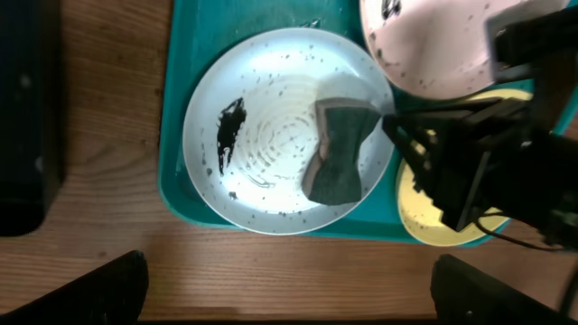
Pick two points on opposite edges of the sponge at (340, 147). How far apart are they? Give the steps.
Physical size ≈ 9.6 cm
Endpoints: (331, 205), (349, 98)
Size in the image = sqrt((349 - 331)^2 + (205 - 98)^2) = 109 px
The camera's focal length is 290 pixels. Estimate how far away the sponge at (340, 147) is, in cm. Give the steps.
Depth = focal length * physical size / size in the image = 290 * 9.6 / 109 = 25.5 cm
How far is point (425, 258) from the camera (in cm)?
38.5
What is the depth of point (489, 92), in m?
0.28
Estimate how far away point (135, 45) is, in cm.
21.5
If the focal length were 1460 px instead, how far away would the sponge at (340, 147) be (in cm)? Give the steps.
Depth = focal length * physical size / size in the image = 1460 * 9.6 / 109 = 128.6 cm
